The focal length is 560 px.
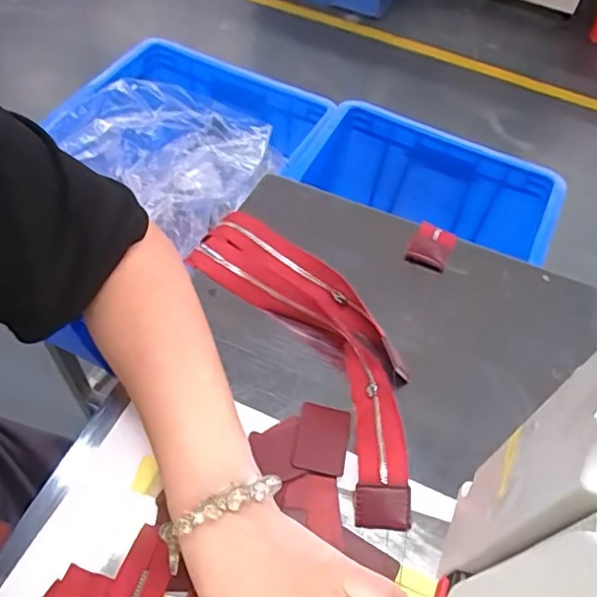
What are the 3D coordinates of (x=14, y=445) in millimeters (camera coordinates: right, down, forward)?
(-268, 139, 518)

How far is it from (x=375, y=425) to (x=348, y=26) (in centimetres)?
240.9

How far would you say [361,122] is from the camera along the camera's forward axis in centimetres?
93.7

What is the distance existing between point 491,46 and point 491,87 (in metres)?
0.41

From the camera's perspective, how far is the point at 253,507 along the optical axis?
0.928 ft

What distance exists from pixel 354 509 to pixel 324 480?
0.03 meters

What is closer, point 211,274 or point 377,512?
point 377,512

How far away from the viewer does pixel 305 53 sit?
2.53 m

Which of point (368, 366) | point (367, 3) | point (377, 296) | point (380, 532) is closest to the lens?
point (380, 532)

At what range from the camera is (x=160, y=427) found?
0.991ft

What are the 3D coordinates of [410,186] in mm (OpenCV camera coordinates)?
(193, -191, 982)

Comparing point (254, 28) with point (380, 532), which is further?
point (254, 28)

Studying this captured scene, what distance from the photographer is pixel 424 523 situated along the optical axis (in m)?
0.35

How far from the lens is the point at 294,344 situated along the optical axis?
0.43m

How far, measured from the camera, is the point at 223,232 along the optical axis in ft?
1.59

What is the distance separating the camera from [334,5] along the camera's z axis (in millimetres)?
2504

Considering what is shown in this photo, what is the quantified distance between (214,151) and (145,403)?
61.2 centimetres

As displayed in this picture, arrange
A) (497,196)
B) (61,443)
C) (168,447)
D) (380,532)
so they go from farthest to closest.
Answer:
(497,196), (61,443), (380,532), (168,447)

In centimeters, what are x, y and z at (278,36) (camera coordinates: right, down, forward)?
(-9.1, -116.2, 257.4)

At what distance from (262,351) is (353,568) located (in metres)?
0.18

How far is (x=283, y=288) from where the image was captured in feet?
1.44

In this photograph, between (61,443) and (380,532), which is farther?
(61,443)

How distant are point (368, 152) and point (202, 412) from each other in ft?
2.49
